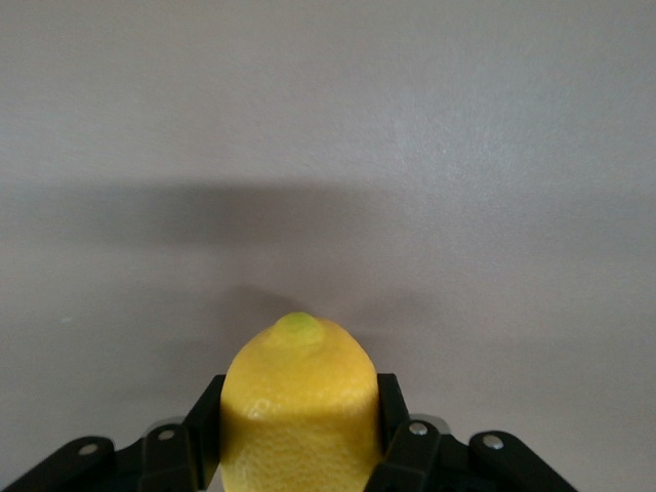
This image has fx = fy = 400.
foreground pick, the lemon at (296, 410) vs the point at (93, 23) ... the lemon at (296, 410)
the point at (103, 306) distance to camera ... 0.190m
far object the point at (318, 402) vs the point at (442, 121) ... the point at (442, 121)
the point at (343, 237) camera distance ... 0.183m
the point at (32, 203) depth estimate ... 0.182m
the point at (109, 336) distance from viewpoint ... 0.193m
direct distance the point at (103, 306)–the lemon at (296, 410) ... 0.123m
